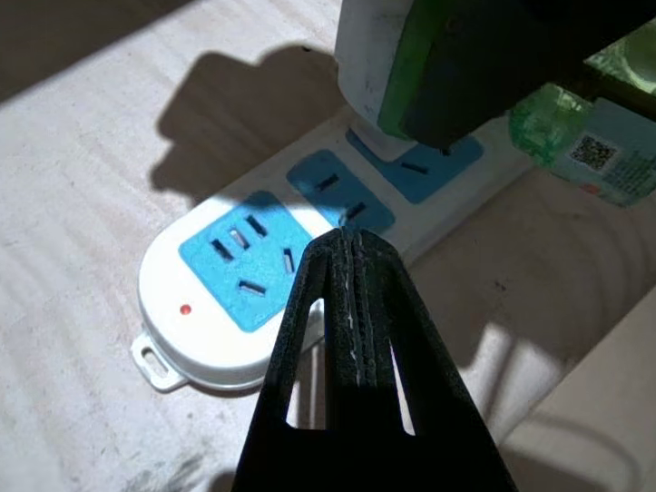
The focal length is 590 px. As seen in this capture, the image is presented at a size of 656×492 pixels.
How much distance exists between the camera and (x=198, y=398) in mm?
190

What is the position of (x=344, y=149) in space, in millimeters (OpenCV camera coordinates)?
(6, -34, 211)

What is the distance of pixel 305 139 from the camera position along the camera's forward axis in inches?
8.36

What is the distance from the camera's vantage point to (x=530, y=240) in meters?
0.23

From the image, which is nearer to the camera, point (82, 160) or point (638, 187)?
point (638, 187)

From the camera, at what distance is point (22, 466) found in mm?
174

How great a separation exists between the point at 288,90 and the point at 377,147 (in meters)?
0.06

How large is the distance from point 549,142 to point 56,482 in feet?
0.57

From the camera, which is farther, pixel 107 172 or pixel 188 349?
pixel 107 172

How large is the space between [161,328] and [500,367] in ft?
0.40

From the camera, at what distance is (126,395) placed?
0.19m

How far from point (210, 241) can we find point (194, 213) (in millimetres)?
12

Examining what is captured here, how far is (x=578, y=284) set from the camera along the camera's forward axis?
231 millimetres

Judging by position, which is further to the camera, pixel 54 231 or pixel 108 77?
pixel 108 77

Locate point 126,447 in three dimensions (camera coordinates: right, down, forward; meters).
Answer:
(-0.064, 0.064, 0.180)

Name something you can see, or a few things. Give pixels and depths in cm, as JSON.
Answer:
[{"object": "white power strip", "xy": [209, 321], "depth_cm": 17.8}]

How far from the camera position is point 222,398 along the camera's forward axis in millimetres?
192

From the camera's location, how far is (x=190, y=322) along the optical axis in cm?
17.7
